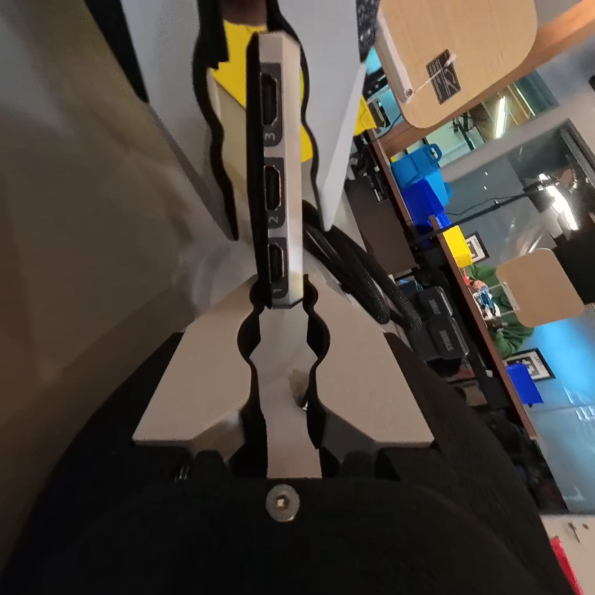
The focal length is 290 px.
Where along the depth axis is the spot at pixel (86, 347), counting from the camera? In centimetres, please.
9.7
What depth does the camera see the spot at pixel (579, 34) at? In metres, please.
2.241
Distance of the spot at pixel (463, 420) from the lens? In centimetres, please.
6.9
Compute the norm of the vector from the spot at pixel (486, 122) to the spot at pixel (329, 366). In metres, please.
4.829
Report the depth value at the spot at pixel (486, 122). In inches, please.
146.7
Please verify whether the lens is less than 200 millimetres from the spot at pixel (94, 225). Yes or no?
Yes.
